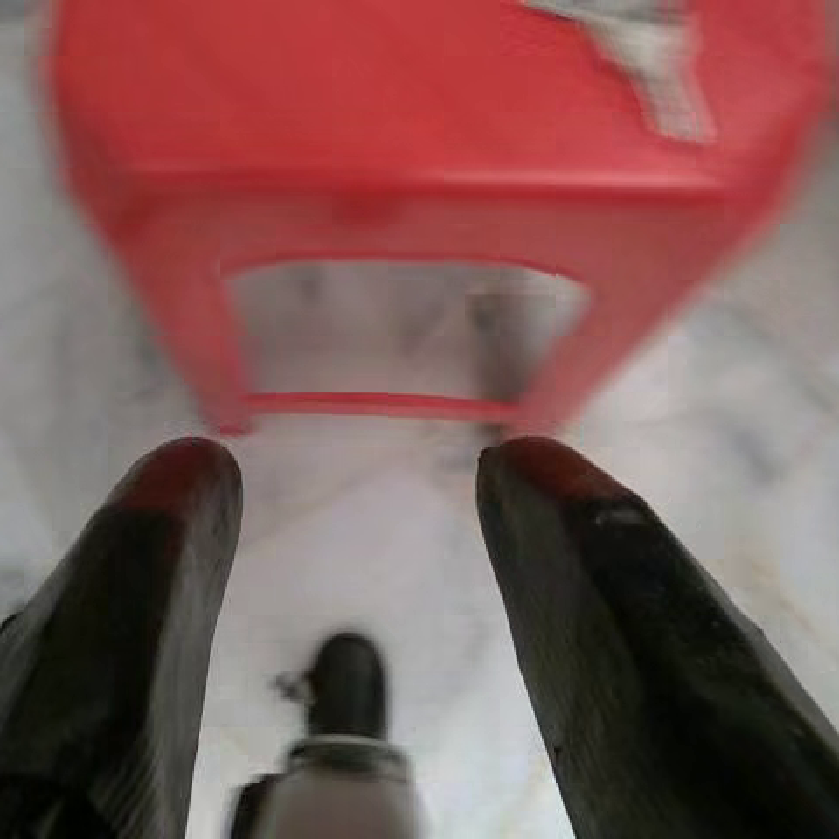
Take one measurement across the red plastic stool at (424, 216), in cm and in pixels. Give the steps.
Real span ≈ 22.4 cm
Edge pixels: (93, 216), (764, 216)
Span in pixels = 764 - 93 = 671 px
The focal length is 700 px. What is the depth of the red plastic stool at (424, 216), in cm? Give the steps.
Depth = focal length * real span / span in pixels = 700 * 22.4 / 671 = 23.4 cm
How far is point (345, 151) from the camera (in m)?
0.229
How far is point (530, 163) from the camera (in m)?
0.225
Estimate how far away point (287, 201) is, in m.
0.231
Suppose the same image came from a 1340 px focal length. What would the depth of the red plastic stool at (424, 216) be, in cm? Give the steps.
Depth = focal length * real span / span in pixels = 1340 * 22.4 / 671 = 44.7 cm
